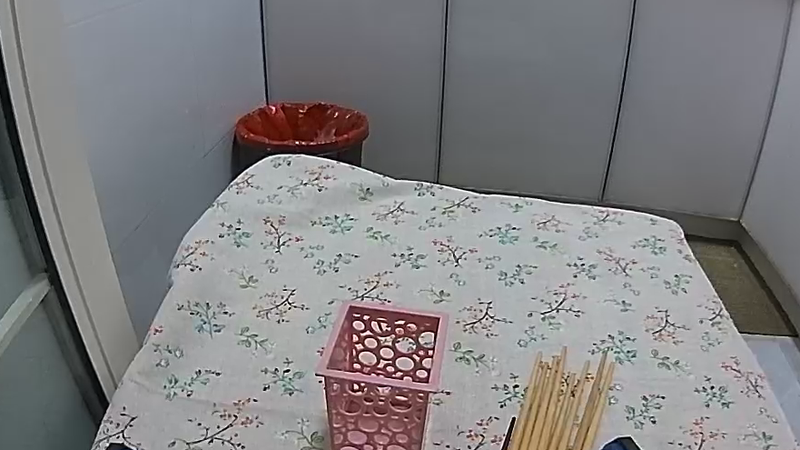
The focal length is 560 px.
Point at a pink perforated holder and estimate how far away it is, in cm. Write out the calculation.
Pixel: (383, 413)
Opposite edges: (320, 376), (431, 395)
Span in pixels = sqrt((431 - 320)^2 + (395 - 376)^2) = 113 px
Physical span ≈ 6.9 cm
Depth = focal length * physical span / span in pixels = 560 * 6.9 / 113 = 34.2 cm
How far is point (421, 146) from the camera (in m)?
1.22
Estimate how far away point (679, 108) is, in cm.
107.3
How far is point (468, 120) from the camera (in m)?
1.17
